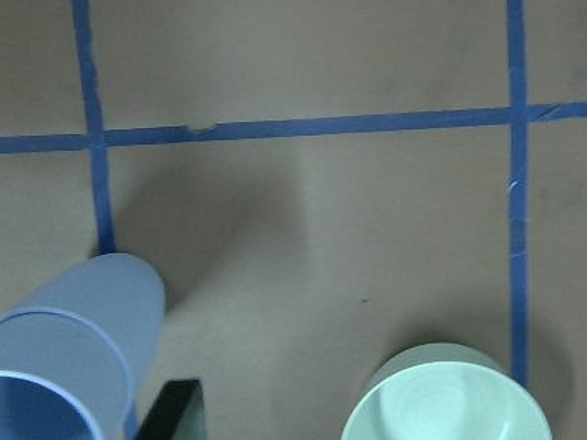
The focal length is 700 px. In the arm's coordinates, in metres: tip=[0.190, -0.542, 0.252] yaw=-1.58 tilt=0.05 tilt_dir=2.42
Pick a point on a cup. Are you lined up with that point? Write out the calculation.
Cup: at (442, 428)
Where the gripper would land: (397, 181)
Offset right in the picture ≈ 0.026 m
Offset up in the picture ≈ -0.160 m
Picture right, in the arm's axes = (cos(yaw), sin(yaw)) = (cos(-1.58), sin(-1.58)) = (-0.009, -1.000)
Picture up, in the arm's axes = (-sin(yaw), cos(yaw)) = (1.000, -0.009)
Move = offset right × picture right + offset up × picture up = 0.026 × (-0.009, -1.000) + (-0.160) × (1.000, -0.009) = (-0.160, -0.025) m
New position = tip + move = (0.190, -0.542) + (-0.160, -0.025) = (0.030, -0.567) m
Distance to move = √((-0.160)² + (-0.025)²) = 0.162 m
Lined up (within 0.02 m)? 0.162 ≥ 0.02, so no
